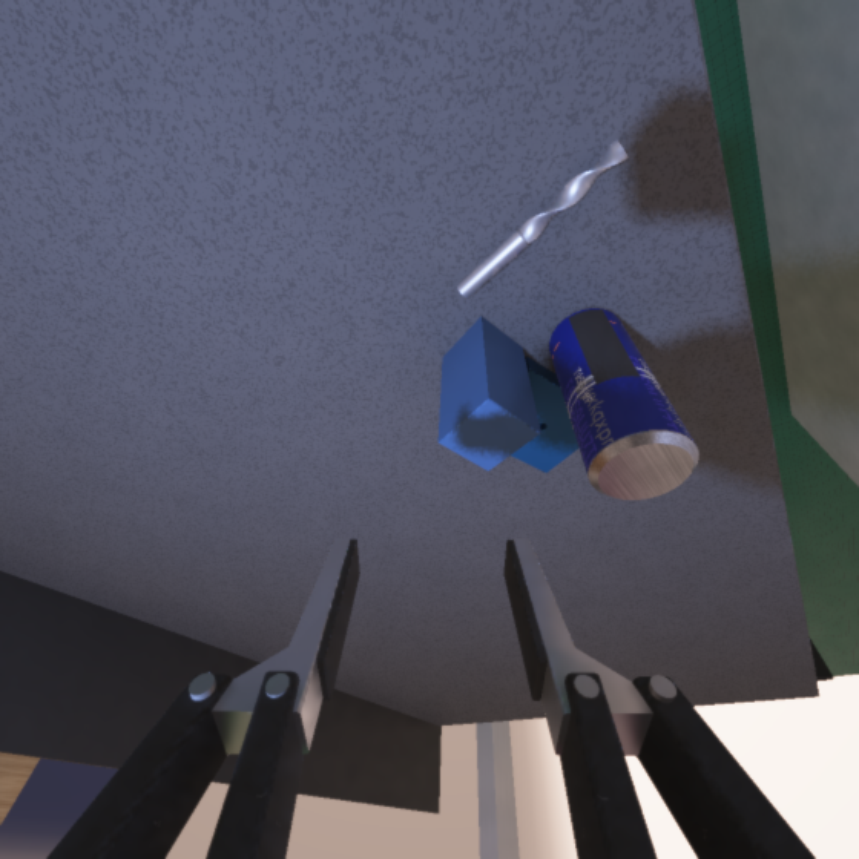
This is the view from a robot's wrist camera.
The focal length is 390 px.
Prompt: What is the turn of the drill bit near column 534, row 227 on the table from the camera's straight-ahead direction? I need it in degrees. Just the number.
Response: 41

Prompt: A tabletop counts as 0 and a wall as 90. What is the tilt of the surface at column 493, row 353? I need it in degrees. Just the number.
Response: 90

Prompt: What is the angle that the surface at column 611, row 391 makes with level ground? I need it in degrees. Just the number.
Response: 90

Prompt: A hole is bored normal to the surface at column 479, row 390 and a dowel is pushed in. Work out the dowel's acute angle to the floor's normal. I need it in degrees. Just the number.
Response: 90

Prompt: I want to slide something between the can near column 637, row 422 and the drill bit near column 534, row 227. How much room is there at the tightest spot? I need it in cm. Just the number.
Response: 6.1

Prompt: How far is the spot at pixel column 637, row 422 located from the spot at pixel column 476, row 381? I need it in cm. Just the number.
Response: 9.3

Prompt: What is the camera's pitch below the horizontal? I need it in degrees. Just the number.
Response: 46

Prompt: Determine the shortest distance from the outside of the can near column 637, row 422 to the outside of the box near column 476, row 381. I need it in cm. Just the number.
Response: 1.9

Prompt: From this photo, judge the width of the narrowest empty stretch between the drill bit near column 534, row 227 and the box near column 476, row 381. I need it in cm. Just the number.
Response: 2.0

